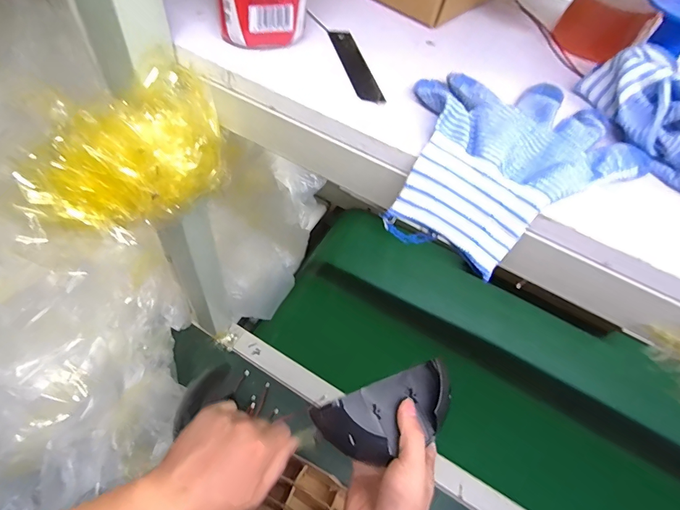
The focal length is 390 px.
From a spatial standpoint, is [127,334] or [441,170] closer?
[441,170]

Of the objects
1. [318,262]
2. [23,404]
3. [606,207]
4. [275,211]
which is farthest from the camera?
[318,262]

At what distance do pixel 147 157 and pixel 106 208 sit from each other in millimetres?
43

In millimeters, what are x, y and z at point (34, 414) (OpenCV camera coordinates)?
(-379, 198, 455)

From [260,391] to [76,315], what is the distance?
0.981ft

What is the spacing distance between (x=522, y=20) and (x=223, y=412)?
1.492 ft

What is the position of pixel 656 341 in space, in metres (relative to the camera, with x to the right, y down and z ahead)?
(0.200, 0.055, 0.267)

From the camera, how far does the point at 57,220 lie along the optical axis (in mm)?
227

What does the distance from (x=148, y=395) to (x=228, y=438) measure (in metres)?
0.30

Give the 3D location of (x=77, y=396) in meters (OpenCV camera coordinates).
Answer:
(-0.346, 0.186, 0.488)

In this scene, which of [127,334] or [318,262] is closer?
[127,334]

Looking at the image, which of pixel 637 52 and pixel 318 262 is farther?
pixel 318 262

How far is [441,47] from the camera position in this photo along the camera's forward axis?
34.7 centimetres

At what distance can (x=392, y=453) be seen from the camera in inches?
12.93

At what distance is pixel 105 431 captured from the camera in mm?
497

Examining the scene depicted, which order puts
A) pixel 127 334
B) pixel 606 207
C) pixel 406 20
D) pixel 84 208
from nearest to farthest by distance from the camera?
pixel 84 208
pixel 606 207
pixel 406 20
pixel 127 334

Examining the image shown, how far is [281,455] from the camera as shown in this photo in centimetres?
33.7

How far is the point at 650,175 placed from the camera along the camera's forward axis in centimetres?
28.1

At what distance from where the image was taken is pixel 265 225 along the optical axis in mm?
733

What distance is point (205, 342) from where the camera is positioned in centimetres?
66.7

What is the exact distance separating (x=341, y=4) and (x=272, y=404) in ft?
1.81

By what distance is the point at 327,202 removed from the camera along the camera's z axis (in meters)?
0.99

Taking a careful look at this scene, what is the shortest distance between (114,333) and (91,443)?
0.485ft
